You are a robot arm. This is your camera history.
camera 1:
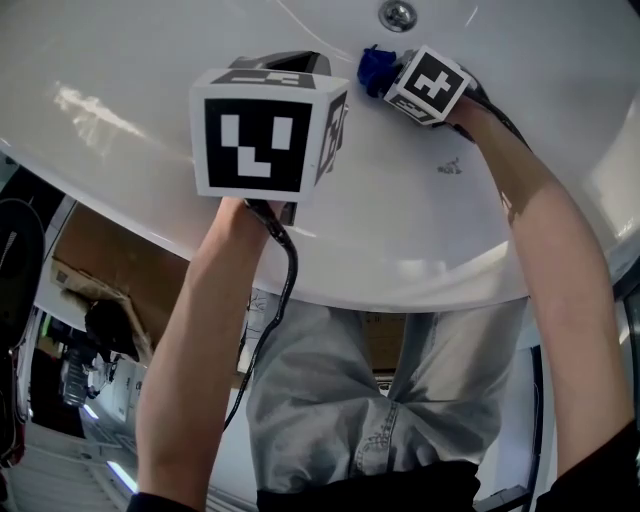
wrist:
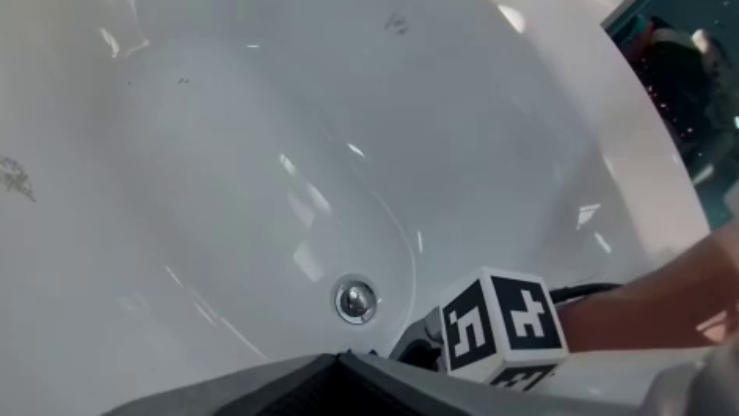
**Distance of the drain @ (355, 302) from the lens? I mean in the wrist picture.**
Estimated at 37 centimeters.

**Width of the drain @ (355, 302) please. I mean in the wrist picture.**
7 centimeters

